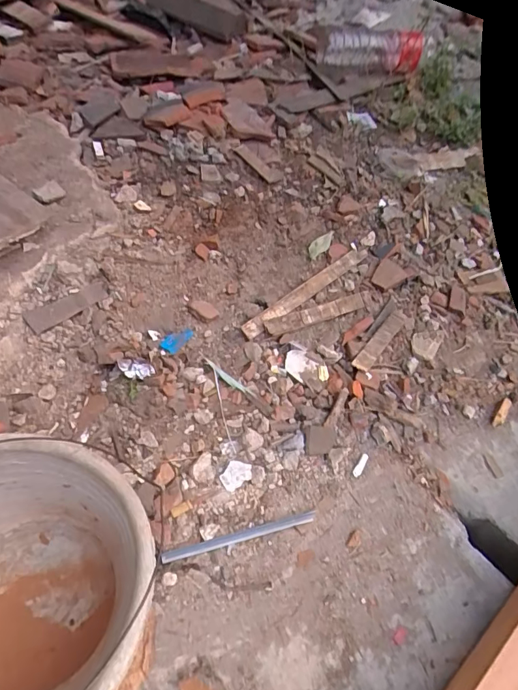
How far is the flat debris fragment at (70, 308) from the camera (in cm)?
63.7
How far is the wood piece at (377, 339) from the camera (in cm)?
69.3
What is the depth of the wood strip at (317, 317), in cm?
69.7
